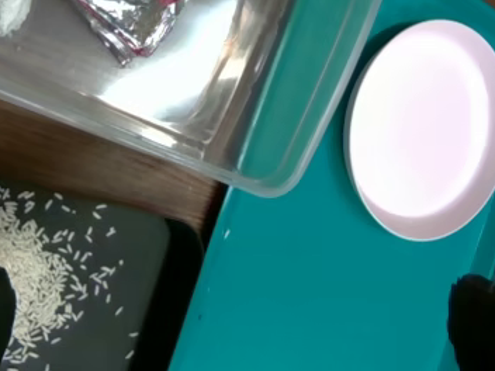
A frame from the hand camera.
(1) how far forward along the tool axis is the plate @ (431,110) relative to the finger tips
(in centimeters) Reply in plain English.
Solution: In the gripper's forward direction, the gap from the tips to the plate @ (431,110) measures 29.6 cm.
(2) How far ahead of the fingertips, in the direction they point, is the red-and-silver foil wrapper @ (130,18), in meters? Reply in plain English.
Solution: In the gripper's forward direction, the gap from the tips to the red-and-silver foil wrapper @ (130,18) measures 0.203 m.
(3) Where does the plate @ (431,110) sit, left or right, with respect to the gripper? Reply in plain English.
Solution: In this image, the plate @ (431,110) sits on the gripper's right.
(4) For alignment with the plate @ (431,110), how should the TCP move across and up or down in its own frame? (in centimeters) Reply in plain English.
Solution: The alignment correction needed for the plate @ (431,110) in the gripper's frame is 17.3 cm right and 8.7 cm down.
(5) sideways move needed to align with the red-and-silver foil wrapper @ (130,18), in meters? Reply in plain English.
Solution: I need to move sideways to line up with the red-and-silver foil wrapper @ (130,18), and the move is 0.061 m left.
